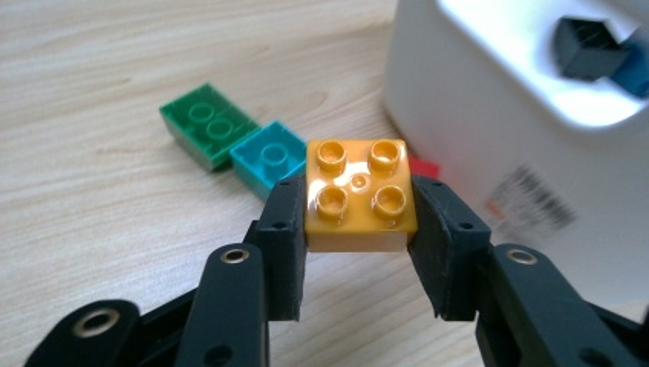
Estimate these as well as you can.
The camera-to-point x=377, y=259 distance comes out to 16.1 centimetres.
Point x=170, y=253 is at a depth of 15.6 centimetres.
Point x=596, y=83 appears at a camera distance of 24.1 centimetres.
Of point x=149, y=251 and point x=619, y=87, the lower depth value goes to point x=149, y=251.
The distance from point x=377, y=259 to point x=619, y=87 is 22.9 centimetres.
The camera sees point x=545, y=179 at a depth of 11.0 centimetres.
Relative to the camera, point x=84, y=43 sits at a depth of 23.7 centimetres.
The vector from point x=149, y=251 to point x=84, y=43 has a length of 17.9 centimetres.
